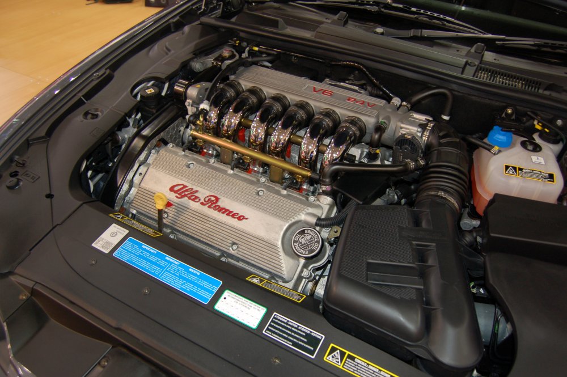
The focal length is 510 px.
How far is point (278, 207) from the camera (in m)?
1.067
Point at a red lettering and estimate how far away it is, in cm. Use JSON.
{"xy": [205, 202], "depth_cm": 109.9}
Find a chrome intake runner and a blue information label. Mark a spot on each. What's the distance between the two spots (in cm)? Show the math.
Chrome intake runner: pixel (317, 136), depth ≈ 111.3 cm
Blue information label: pixel (168, 270), depth ≈ 95.8 cm
Gap in the image plane ≈ 39.5 cm
Depth gap = 111.3 - 95.8 = 15.5 cm
Straight-line distance = √(gap in the image plane² + depth gap²) = √(39.5² + 15.5²) = 42.4 cm
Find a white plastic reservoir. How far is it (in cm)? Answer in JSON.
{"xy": [515, 170], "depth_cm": 103.6}
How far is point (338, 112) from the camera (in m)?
1.164
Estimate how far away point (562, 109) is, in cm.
109.0
